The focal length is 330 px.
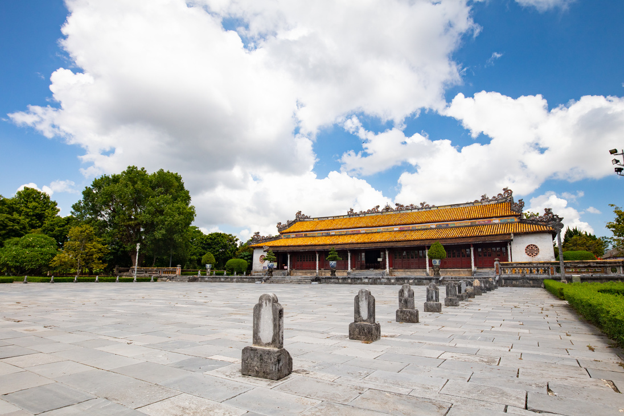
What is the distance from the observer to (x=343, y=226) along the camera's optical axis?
44.6 metres

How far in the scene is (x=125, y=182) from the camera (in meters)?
40.1

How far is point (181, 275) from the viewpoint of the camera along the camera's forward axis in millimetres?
39406

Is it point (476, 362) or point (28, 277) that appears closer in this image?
point (476, 362)

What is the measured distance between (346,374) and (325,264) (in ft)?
124

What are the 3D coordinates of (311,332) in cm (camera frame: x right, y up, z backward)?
(-2, -266, -695)

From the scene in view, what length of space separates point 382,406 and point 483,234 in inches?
1296

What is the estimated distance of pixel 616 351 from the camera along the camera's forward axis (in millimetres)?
5457

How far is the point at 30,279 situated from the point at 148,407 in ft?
118

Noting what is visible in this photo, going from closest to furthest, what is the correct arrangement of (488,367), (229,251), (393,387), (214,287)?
(393,387) < (488,367) < (214,287) < (229,251)

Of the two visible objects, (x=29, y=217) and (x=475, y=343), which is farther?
(x=29, y=217)

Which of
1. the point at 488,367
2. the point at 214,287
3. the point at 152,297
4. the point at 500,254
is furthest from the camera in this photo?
the point at 500,254

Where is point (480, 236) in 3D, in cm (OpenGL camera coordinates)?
(1652, -279, -3191)

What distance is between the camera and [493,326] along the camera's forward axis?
7.63m

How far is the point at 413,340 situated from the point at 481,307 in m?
6.68

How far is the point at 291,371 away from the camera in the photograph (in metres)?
4.22

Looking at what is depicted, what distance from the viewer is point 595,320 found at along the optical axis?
24.4ft

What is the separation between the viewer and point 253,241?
156ft

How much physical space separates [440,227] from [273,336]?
36.4m

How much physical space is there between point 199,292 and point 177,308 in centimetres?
930

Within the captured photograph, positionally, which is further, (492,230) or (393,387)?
(492,230)

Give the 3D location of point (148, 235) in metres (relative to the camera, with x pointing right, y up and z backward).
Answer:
(-19.70, -3.37, -39.38)

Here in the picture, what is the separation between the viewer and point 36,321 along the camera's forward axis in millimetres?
8055
